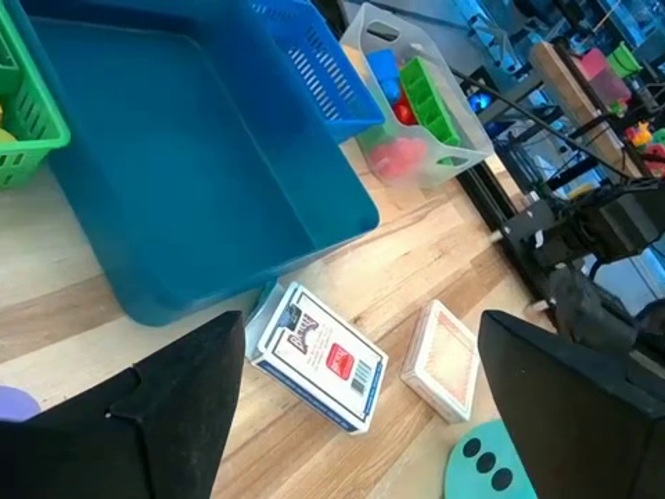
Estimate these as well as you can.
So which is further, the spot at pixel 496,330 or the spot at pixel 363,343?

The spot at pixel 363,343

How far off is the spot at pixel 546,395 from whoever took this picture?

8.0 cm

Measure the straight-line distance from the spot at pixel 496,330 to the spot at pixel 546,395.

2.0 cm

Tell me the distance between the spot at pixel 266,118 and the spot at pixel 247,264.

13.6 cm

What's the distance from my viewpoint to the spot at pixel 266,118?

38.6 cm

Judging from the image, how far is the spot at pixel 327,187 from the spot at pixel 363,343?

12.7 cm

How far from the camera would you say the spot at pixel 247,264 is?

32.8 cm

